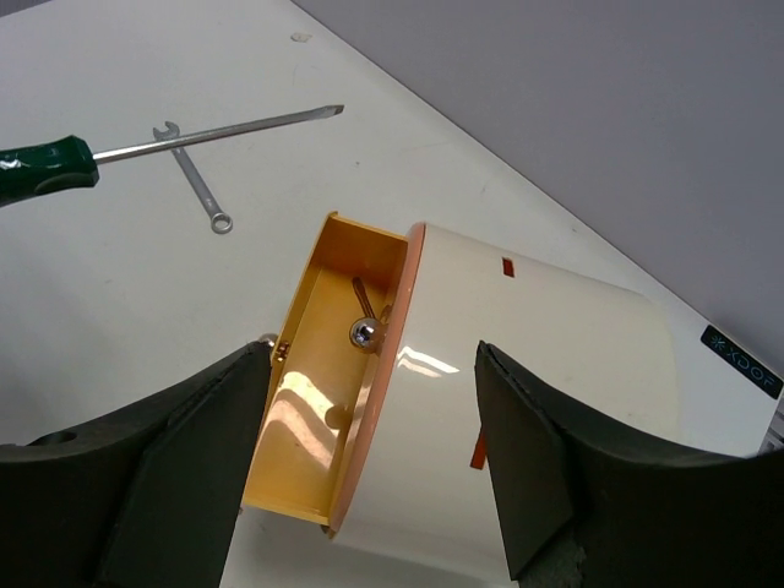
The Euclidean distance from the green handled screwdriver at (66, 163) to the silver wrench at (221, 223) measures 348 millimeters.
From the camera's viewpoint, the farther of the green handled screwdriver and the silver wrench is the silver wrench.
